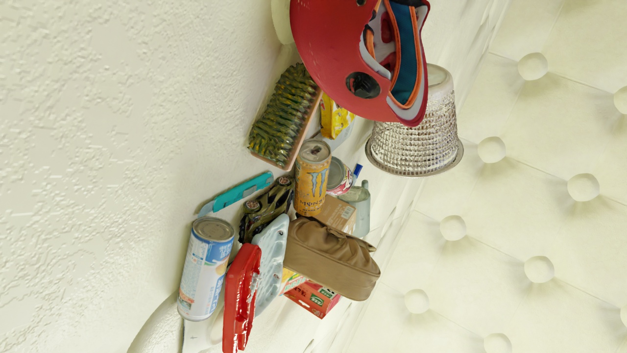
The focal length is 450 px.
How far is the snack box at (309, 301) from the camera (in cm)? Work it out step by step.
Opposite edges: (289, 289), (326, 314)
Actual span across the view ≈ 10.5 cm
Span in the image = sqrt((326 - 289)^2 + (314 - 289)^2) = 45 px
Depth = focal length * actual span / span in the image = 450 * 10.5 / 45 = 105.0 cm
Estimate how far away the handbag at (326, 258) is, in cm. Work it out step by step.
Opposite edges: (287, 235), (379, 276)
Actual span across the view ≈ 18.4 cm
Span in the image = sqrt((379 - 287)^2 + (276 - 235)^2) = 101 px
Depth = focal length * actual span / span in the image = 450 * 18.4 / 101 = 82.0 cm
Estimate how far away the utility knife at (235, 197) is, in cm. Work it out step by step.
Opposite edges: (198, 213), (273, 175)
Actual span across the view ≈ 11.7 cm
Span in the image = sqrt((273 - 198)^2 + (213 - 175)^2) = 84 px
Depth = focal length * actual span / span in the image = 450 * 11.7 / 84 = 62.7 cm
